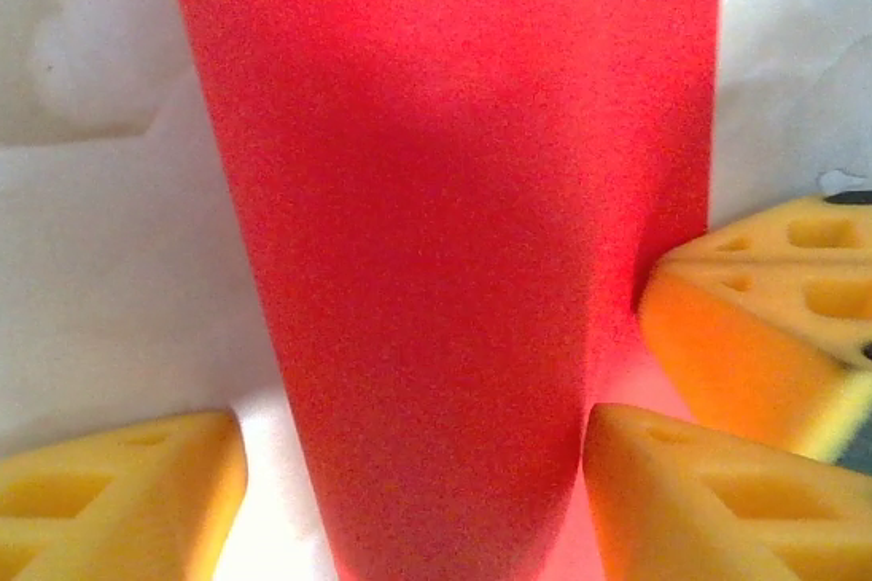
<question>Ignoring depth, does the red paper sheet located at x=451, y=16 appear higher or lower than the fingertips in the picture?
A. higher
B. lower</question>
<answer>A.</answer>
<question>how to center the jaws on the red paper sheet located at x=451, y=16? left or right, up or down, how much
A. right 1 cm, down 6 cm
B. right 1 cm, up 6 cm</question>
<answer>B.</answer>
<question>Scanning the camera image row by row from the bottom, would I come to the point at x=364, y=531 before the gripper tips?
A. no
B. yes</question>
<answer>B.</answer>
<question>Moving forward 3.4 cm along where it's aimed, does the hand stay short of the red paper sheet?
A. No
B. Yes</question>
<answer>A.</answer>
